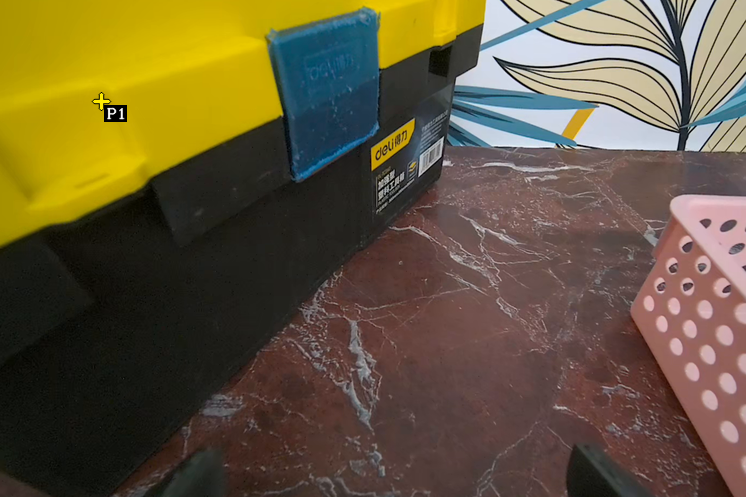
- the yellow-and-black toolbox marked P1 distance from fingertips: 11.9cm
